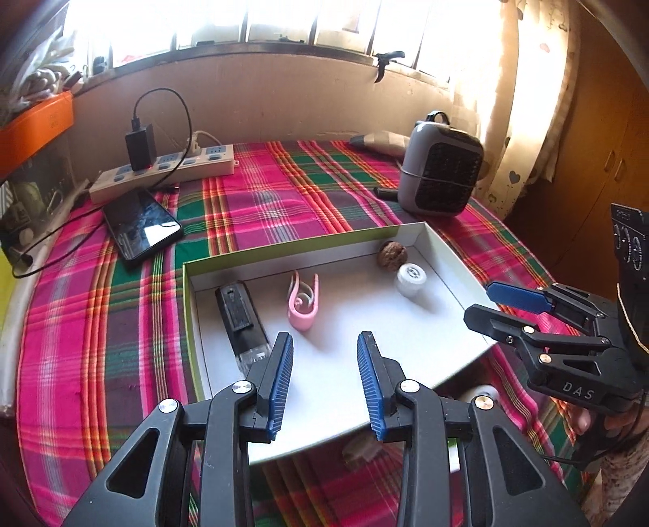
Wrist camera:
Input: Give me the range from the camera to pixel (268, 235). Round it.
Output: About 25 cm.
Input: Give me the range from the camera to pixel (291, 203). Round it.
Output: About 29 cm.
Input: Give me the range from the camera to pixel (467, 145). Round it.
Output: About 25 cm.
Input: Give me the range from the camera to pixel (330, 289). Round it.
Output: About 22 cm.
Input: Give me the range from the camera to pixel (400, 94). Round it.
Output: About 48 cm.
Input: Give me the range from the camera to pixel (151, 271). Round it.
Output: About 20 cm.
